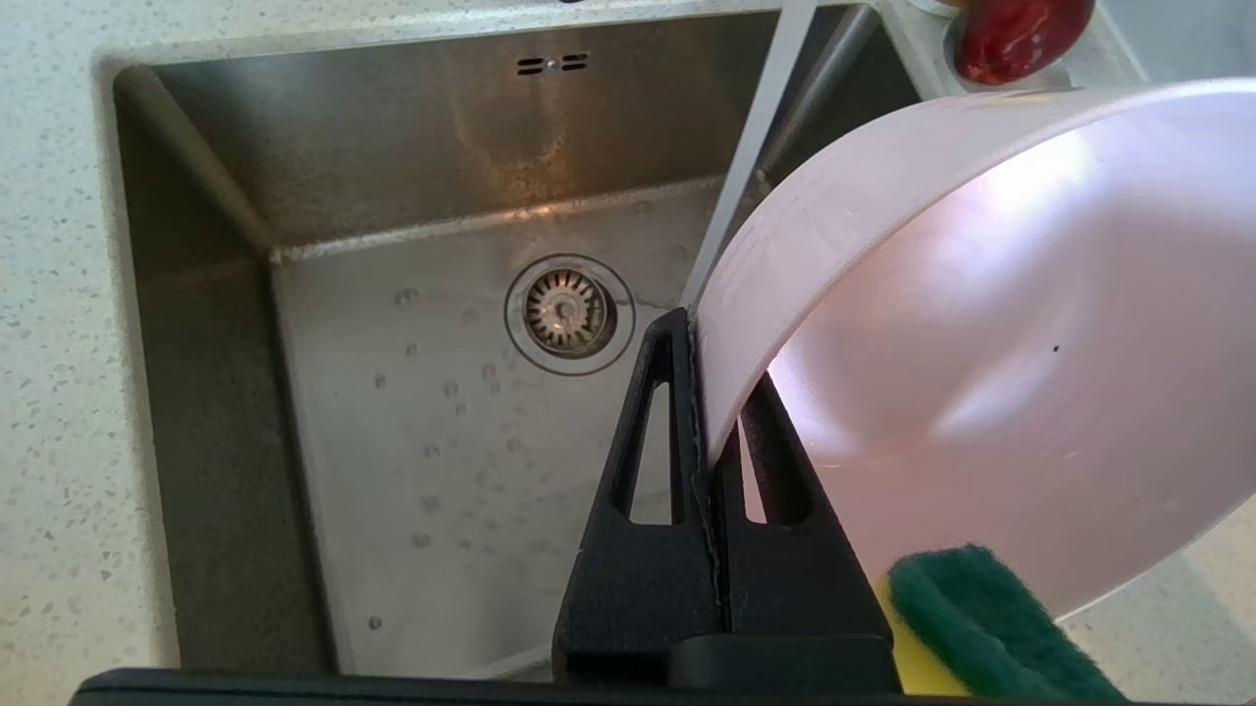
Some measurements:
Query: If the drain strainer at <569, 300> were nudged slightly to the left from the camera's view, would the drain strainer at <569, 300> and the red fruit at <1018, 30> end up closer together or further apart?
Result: Further apart.
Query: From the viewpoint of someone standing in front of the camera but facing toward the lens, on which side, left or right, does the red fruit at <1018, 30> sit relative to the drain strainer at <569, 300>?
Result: Left.
